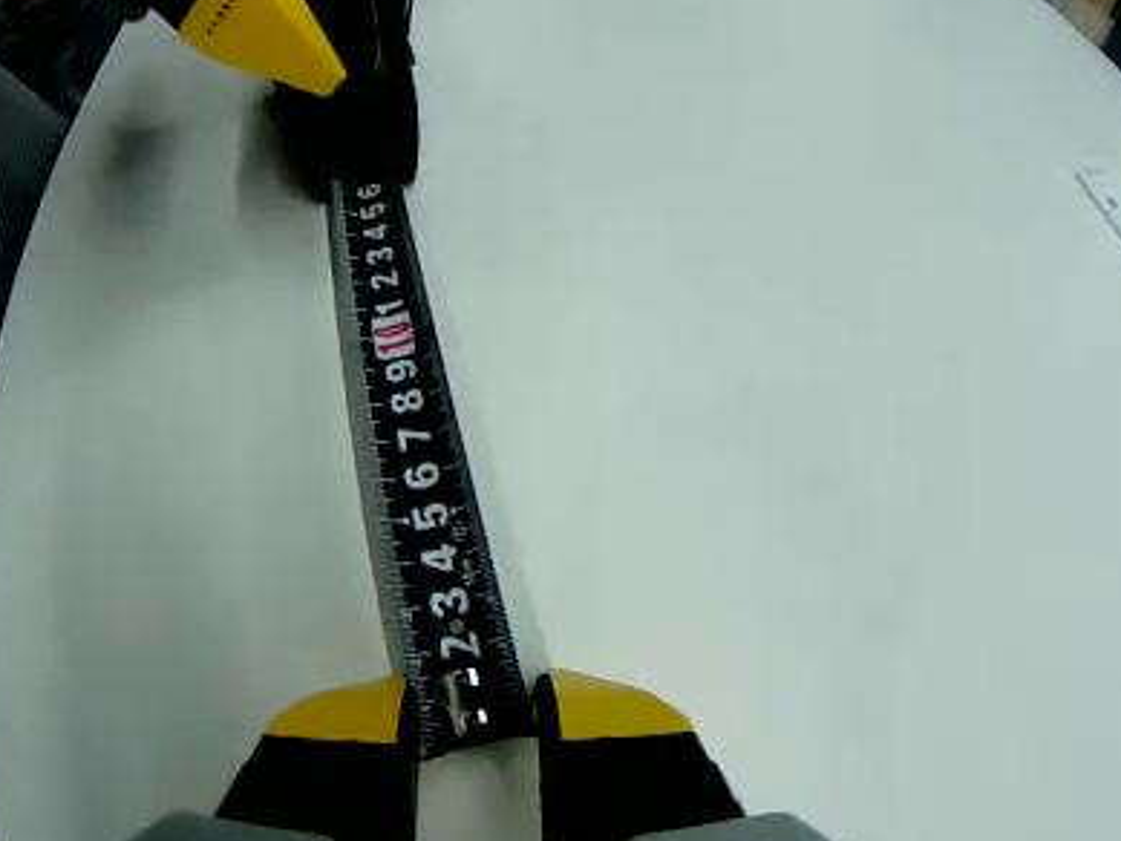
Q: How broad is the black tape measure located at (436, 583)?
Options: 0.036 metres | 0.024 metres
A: 0.024 metres
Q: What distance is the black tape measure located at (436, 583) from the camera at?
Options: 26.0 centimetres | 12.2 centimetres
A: 12.2 centimetres
